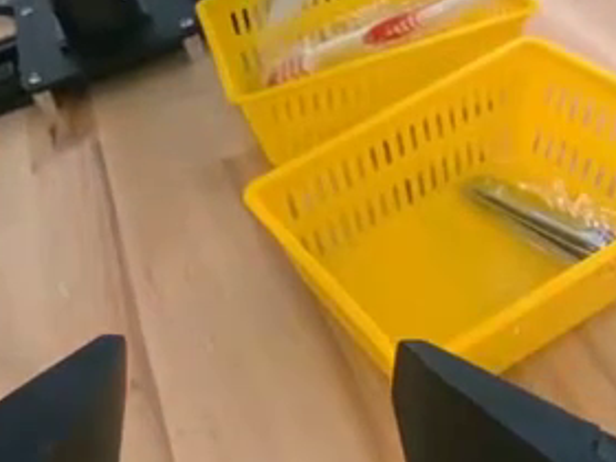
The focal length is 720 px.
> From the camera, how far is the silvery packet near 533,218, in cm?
32 cm
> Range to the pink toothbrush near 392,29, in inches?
15 in
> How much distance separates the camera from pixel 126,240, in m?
0.37 m
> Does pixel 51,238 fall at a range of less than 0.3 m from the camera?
no
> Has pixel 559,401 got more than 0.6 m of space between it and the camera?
no
